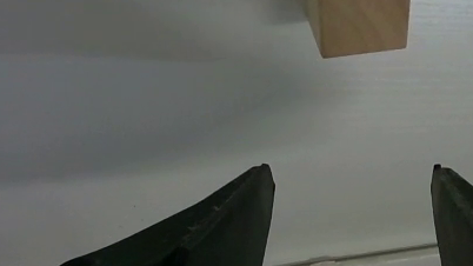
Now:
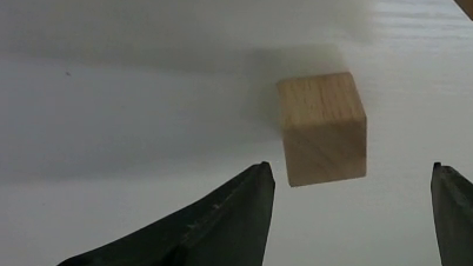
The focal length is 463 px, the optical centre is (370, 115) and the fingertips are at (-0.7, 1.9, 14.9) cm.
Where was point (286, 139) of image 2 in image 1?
out of view
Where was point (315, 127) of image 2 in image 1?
out of view
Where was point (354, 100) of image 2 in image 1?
out of view
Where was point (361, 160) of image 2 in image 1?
[403, 25]
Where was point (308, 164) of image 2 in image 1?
[345, 26]
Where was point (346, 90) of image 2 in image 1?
out of view
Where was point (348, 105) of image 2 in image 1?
out of view
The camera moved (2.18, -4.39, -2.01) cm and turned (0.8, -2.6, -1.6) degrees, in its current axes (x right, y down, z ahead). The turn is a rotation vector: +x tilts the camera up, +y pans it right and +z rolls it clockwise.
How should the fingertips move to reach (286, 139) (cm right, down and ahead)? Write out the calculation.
Same point in image 1: out of view, so can't triangulate
Depth ≈ 15.8 cm
Right of the camera = (x - centre x) · depth / focal length = (286 - 370) · 15.8 / 463 = -2.9 cm
Down from the camera = (y - centre y) · depth / focal length = (139 - 115) · 15.8 / 463 = 0.8 cm
From the fingertips = (right, down, depth) - fingertips = (-2.9, 0.8, 15.8) - (-0.7, 1.9, 14.9) = (-2.2, -1.1, 0.9) cm
Would the fingertips close on that exact spot? maybe
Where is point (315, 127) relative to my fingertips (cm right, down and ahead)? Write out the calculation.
Same point in image 1: out of view, so can't triangulate
Depth ≈ 15.8 cm
Right of the camera = (x - centre x) · depth / focal length = (315 - 370) · 15.8 / 463 = -1.9 cm
Down from the camera = (y - centre y) · depth / focal length = (127 - 115) · 15.8 / 463 = 0.4 cm
From the fingertips = (right, down, depth) - fingertips = (-1.9, 0.4, 15.8) - (-0.7, 1.9, 14.9) = (-1.2, -1.5, 0.9) cm
Would the fingertips close on that exact spot? no
